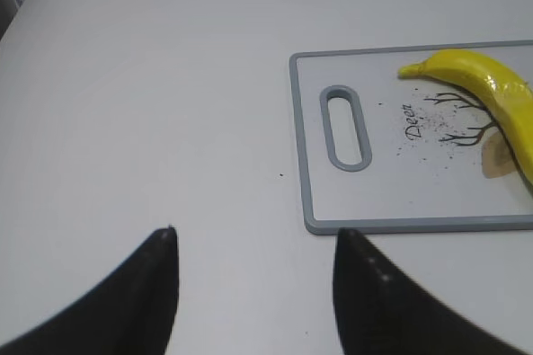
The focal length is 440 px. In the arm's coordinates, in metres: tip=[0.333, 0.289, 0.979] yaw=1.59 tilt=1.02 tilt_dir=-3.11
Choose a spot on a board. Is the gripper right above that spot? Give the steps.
Board: pixel (407, 194)
Spot straight below the gripper: below the picture
Error right in the picture ≈ 0.131 m
Error up in the picture ≈ 0.155 m
Picture right, in the arm's axes = (cos(yaw), sin(yaw)) = (cos(1.59), sin(1.59)) = (-0.019, 1.000)
Picture up, in the arm's axes = (-sin(yaw), cos(yaw)) = (-1.000, -0.019)
Move = error right * picture right + error up * picture up = 0.131 * (-0.019, 1.000) + 0.155 * (-1.000, -0.019) = (-0.157, 0.128) m
New position = tip + move = (0.333, 0.289) + (-0.157, 0.128) = (0.176, 0.417) m
Length of the move = sqrt((-0.157)^2 + 0.128^2) = 0.203 m
Lined up (within 0.02 m)? 0.203 >= 0.02, so no
